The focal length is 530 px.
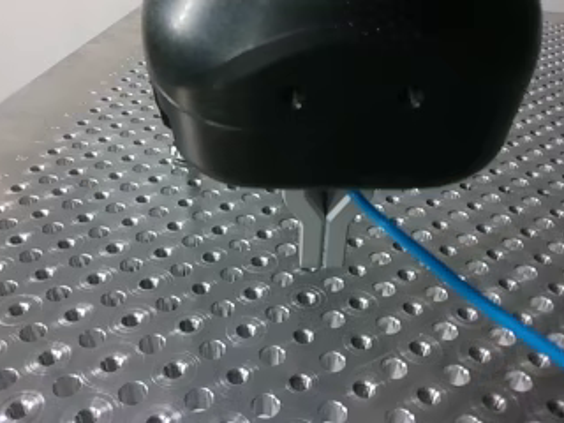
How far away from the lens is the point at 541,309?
0.205m

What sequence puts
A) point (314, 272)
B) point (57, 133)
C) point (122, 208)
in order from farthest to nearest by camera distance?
point (57, 133) > point (122, 208) > point (314, 272)

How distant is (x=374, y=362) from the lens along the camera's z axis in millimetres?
176

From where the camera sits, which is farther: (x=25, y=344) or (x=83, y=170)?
(x=83, y=170)

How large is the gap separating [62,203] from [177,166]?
0.202 ft

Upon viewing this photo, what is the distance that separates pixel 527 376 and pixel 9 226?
0.696ft

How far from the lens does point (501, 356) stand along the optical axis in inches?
7.15

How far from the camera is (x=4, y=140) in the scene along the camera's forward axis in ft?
0.981

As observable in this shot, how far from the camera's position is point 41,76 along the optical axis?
1.274 feet

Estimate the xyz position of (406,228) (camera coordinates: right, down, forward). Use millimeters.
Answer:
(57, 8, 246)

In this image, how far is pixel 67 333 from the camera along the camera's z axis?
0.179 meters

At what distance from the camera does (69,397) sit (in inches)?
6.22

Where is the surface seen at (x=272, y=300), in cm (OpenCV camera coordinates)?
(-0.4, 3.3, 19.9)

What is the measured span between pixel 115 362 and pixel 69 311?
0.102 feet

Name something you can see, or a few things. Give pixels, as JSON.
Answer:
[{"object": "blue cable", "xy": [464, 288]}]

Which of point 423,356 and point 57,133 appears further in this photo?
point 57,133

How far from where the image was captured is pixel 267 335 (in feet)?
0.602

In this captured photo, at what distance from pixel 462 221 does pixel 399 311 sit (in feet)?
0.254
